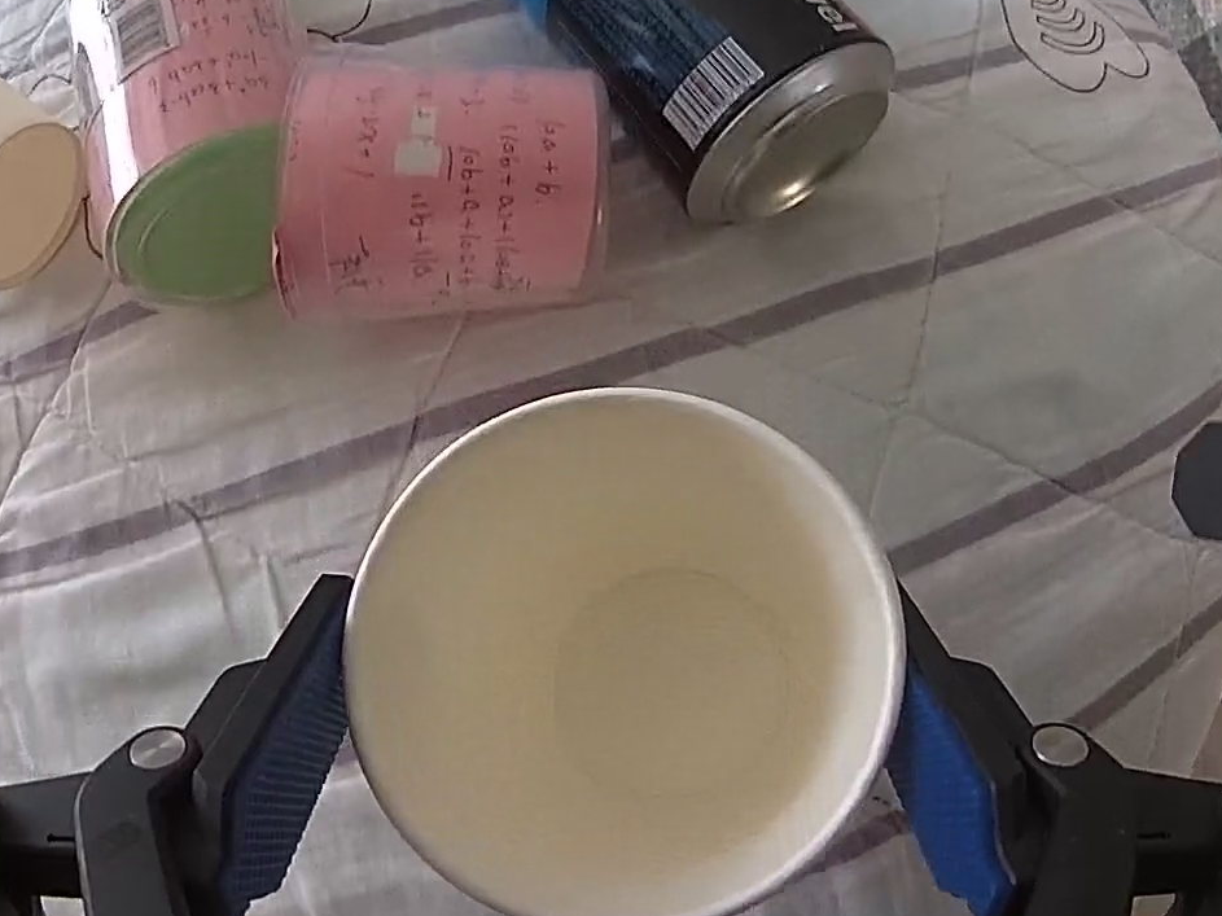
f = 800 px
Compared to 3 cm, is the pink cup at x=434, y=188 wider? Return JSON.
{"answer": true}
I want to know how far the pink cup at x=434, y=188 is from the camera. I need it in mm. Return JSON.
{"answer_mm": 151}
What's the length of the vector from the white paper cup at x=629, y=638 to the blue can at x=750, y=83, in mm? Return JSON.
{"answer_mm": 111}
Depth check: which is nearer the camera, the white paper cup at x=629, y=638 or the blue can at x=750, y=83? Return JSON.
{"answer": "white paper cup"}
